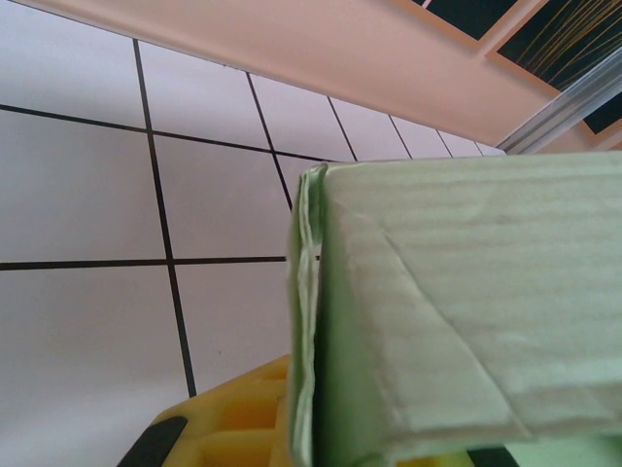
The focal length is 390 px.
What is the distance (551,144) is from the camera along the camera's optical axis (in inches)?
25.95

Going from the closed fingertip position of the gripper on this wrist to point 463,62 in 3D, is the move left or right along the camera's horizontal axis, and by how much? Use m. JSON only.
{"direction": "right", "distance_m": 0.195}

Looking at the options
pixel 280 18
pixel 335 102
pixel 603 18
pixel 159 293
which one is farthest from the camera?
pixel 603 18

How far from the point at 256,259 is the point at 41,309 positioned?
4.78 inches

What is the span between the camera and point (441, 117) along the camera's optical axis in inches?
22.10

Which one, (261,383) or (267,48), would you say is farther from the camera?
(267,48)

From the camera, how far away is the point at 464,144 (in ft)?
1.874

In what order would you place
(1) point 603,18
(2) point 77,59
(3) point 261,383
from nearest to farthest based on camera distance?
1. (3) point 261,383
2. (2) point 77,59
3. (1) point 603,18

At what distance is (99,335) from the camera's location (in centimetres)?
18.3

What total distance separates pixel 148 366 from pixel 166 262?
0.195 feet

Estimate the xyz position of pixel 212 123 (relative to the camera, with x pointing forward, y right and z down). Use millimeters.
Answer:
(302, -76, -88)

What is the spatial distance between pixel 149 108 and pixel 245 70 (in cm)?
13.0

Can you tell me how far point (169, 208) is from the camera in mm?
240

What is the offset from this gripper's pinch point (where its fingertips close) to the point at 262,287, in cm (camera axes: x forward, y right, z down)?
(15.5, -3.1, -0.1)

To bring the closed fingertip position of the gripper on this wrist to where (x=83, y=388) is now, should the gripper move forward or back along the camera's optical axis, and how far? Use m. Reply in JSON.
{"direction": "forward", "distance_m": 0.075}

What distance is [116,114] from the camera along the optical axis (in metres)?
0.256

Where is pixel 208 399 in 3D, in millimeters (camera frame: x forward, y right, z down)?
(70, -19, 30)

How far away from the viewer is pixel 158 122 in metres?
0.273

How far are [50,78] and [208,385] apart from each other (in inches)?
8.45

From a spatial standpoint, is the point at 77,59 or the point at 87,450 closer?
the point at 87,450

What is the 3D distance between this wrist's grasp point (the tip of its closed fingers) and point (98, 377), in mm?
130

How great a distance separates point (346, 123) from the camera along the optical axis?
41.5cm

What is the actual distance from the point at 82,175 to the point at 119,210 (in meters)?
0.029

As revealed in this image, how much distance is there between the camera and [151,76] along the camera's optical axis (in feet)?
0.956

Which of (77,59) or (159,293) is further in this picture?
(77,59)

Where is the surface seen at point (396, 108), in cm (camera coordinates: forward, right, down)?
(51.2, 11.6, -17.0)

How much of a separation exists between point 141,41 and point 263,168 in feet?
0.467
